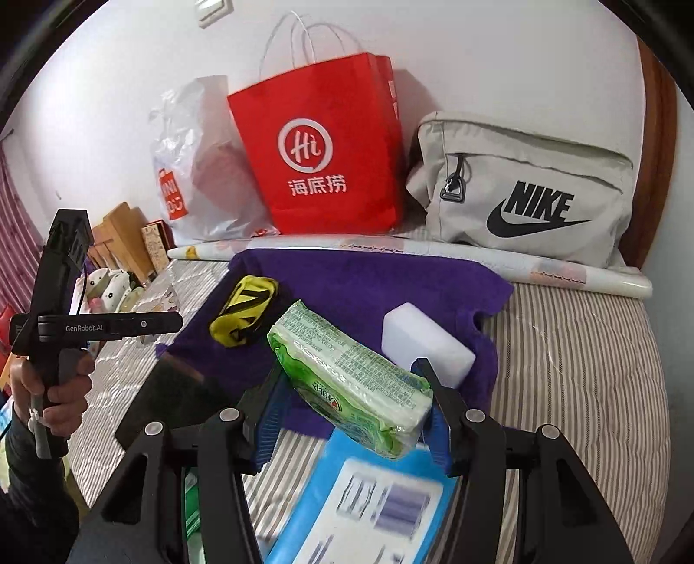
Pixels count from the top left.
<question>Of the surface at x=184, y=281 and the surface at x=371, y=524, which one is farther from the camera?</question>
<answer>surface at x=184, y=281</answer>
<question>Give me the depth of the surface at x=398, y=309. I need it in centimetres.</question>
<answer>22.7</answer>
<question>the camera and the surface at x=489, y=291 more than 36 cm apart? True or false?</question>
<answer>False.</answer>
